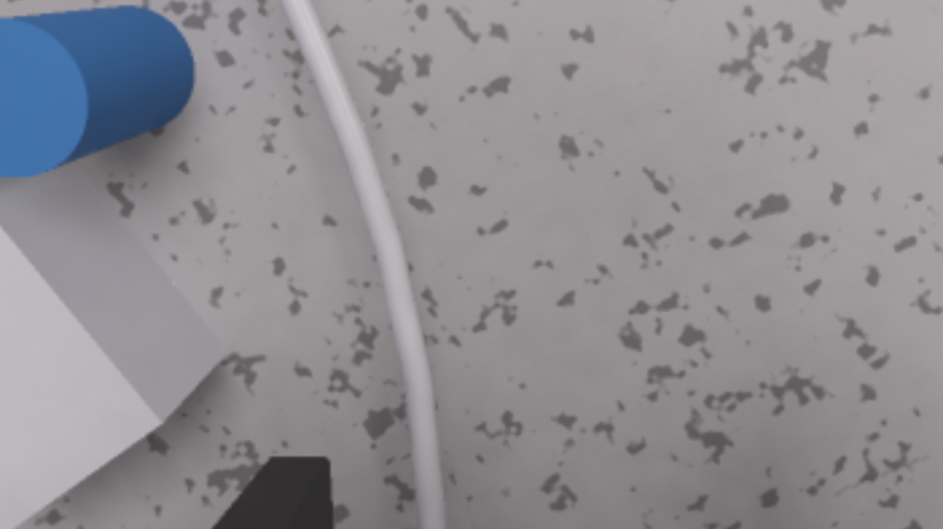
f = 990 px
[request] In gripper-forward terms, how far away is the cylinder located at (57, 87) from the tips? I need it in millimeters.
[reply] approximately 23 mm
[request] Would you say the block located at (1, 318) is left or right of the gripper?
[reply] left
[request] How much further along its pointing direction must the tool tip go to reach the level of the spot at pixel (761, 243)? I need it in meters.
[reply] approximately 0.056 m
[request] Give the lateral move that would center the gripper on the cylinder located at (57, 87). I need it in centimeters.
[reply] left 7.8 cm
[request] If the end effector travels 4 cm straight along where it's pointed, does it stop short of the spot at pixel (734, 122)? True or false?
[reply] true
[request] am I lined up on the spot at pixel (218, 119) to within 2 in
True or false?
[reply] false
